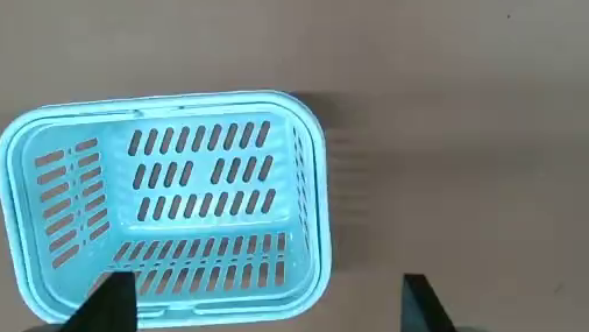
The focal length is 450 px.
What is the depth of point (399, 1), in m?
0.58
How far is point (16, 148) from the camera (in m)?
0.44
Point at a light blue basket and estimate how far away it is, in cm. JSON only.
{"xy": [196, 192], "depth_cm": 62.7}
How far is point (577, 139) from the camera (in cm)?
61.5
